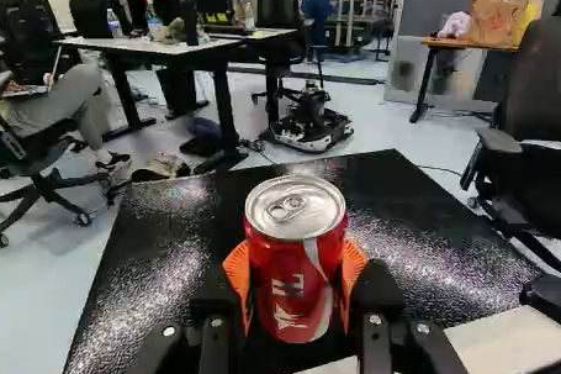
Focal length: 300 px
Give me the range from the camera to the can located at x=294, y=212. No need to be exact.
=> 16 cm
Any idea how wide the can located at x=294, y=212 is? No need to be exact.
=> 5 cm
